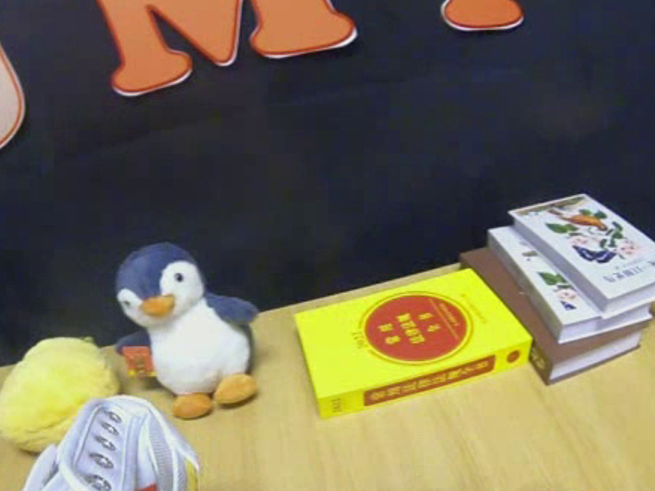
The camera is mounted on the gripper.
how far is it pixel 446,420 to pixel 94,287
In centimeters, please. ~62.5 cm
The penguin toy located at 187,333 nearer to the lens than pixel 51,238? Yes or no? Yes
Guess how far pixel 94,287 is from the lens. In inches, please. ~30.5 in
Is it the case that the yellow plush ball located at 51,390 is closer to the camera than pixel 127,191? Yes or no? Yes
